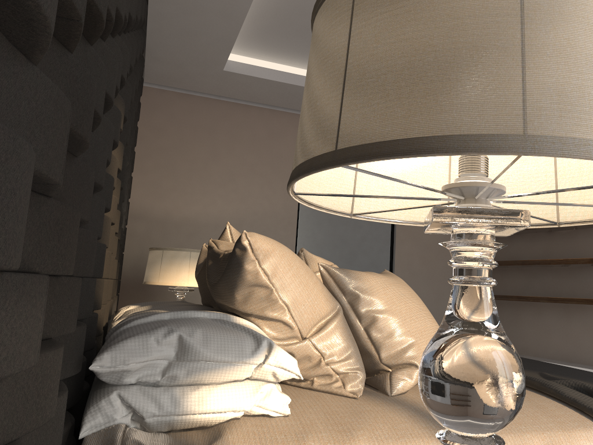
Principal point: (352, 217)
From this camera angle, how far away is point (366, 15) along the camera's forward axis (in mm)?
502

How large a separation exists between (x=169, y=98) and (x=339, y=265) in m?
2.08

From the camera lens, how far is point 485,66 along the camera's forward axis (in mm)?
433

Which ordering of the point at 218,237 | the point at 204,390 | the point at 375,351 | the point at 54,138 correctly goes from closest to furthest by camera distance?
1. the point at 54,138
2. the point at 204,390
3. the point at 375,351
4. the point at 218,237

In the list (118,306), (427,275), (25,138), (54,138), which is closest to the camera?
(25,138)

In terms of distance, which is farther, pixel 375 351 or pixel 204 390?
pixel 375 351

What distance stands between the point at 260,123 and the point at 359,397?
140 inches

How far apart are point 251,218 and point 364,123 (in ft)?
13.3

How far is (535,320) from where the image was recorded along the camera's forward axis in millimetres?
4756

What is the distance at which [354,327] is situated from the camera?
156 cm

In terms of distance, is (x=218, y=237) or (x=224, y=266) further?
(x=218, y=237)

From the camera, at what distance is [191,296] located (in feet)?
13.7

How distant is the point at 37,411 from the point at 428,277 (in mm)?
4538

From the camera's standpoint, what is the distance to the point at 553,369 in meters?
2.02

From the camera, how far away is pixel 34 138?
50cm

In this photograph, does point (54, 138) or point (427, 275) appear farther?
point (427, 275)

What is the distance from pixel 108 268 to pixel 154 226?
2428 millimetres

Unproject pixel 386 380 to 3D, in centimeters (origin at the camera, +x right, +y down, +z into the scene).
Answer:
(10, 47, 147)

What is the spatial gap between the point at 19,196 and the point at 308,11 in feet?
10.6

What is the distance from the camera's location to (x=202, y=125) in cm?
437

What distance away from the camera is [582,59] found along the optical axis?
435mm

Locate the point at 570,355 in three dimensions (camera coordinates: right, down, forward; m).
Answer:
(1.89, 1.20, 4.42)

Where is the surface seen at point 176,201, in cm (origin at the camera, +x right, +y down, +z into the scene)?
(-146, -13, 422)
